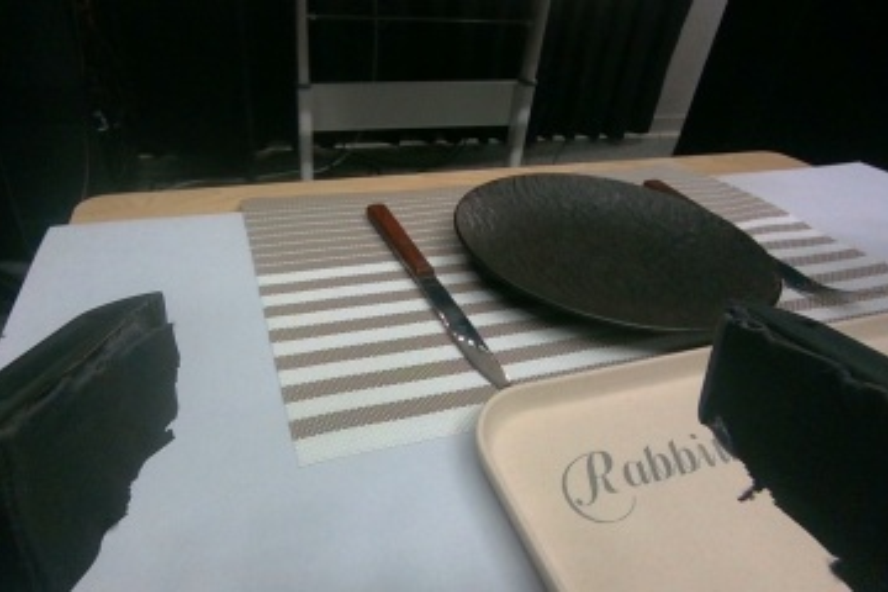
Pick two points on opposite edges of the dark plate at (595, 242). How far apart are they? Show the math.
Real size ~ 20.4 cm
Edges: (455, 212), (778, 292)
Size in the image = sqrt((778 - 455)**2 + (292 - 212)**2) = 333 px
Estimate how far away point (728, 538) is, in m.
0.205
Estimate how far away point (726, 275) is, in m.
0.345
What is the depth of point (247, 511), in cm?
20.7
